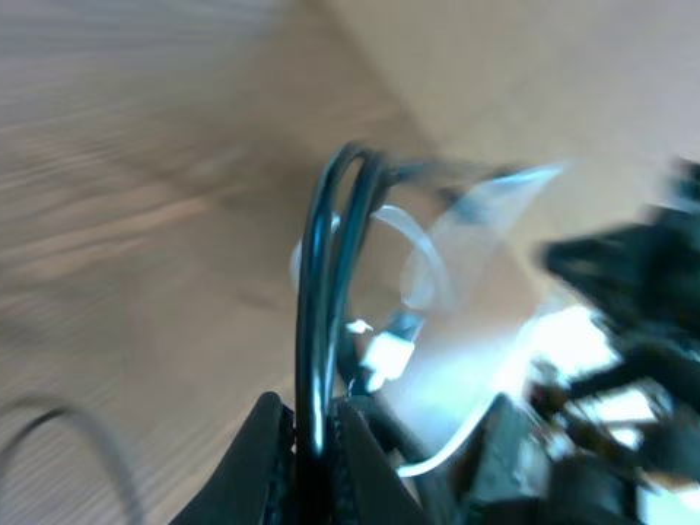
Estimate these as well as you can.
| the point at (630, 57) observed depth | 0.729 metres |
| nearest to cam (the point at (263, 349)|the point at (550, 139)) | The point at (263, 349) |
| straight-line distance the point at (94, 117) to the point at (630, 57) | 0.739 metres |
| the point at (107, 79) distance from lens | 0.432 metres |
